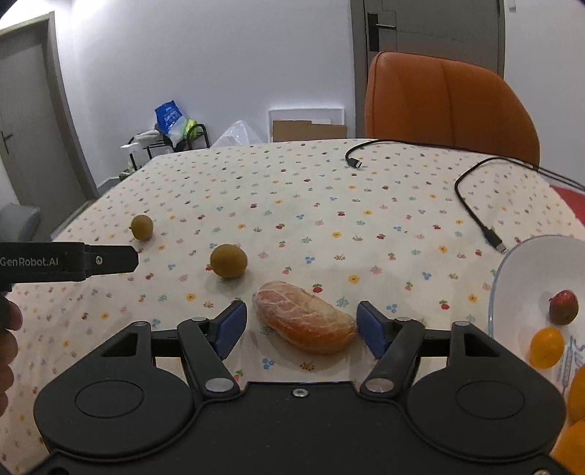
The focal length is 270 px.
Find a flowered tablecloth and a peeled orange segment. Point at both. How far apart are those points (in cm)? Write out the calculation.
Flowered tablecloth: at (329, 205), depth ≈ 26.2 cm
Peeled orange segment: at (305, 318), depth ≈ 14.3 cm
Offset in the image plane ≈ 8.1 cm
Depth offset = 26.2 − 14.3 = 11.9 cm
Distance = √(offset in the image plane² + depth offset²) = √(8.1² + 11.9²) = 14.4 cm
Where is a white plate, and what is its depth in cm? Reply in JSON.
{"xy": [530, 270], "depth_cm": 13.7}
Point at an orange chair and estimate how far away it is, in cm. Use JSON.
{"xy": [450, 106], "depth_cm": 47.5}
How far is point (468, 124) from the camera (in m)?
0.483
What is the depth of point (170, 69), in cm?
143.5
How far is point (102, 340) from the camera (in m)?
0.154
